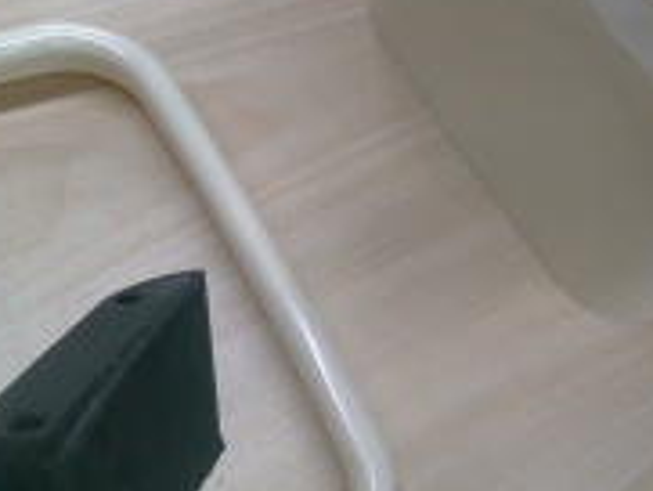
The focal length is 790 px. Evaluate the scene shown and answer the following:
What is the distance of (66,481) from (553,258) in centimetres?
16.7

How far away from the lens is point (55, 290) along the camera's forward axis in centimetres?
19.3

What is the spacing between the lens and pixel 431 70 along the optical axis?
8.69 inches

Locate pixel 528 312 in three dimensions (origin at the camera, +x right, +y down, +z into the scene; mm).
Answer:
(55, 18, 208)

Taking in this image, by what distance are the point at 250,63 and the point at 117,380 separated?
167 mm

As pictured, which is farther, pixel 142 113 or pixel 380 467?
pixel 142 113

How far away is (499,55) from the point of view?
0.626ft

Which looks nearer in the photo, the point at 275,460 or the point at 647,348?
the point at 275,460

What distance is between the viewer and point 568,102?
176 mm

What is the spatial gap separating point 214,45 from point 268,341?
0.090m

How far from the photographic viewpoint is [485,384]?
0.197m

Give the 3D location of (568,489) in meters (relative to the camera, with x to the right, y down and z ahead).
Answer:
(0.061, 0.061, 0.189)

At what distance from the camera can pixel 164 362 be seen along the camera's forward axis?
0.084 meters

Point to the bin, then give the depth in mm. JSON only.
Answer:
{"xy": [528, 106], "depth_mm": 189}

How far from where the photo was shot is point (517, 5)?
0.177 m

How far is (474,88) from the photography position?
20.6 centimetres
